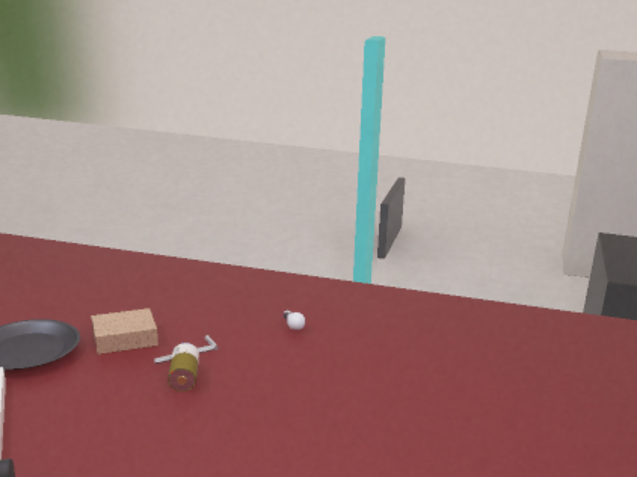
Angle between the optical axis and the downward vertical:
69 deg
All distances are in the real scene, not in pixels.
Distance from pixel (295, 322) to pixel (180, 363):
19.4cm
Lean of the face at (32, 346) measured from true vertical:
90 deg
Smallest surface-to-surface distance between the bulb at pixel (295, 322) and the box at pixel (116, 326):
17.7cm
